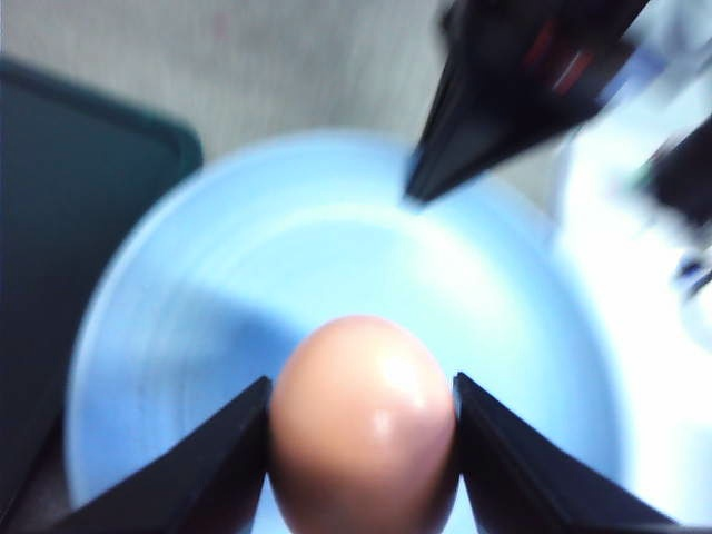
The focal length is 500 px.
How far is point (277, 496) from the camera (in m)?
0.103
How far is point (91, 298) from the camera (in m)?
0.256
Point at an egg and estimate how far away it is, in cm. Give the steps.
Position in the image: (362, 406)
Edge pixels: (269, 424), (455, 424)
Size in pixels = 455 - 269 = 186 px
Real size ~ 3.8 cm
Distance from the camera = focal length * real size / size in pixels = 500 * 3.8 / 186 = 10.2 cm
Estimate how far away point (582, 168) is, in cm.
37.1
